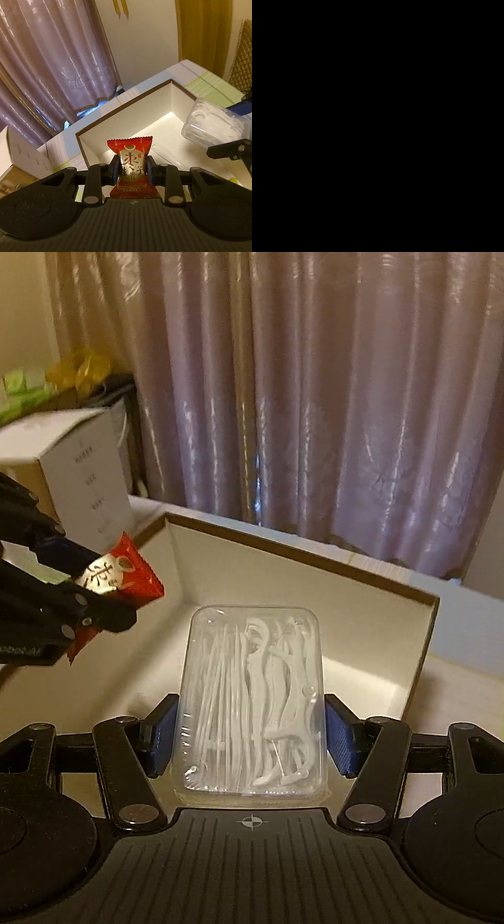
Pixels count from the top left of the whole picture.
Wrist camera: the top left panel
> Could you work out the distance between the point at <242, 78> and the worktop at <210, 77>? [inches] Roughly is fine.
18 inches
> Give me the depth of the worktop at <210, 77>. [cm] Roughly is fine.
44 centimetres
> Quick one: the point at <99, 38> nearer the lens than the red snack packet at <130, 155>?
no
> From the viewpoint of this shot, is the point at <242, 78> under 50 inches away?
yes
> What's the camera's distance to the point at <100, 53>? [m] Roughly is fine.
1.17 metres
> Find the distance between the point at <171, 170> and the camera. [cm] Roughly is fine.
9 centimetres
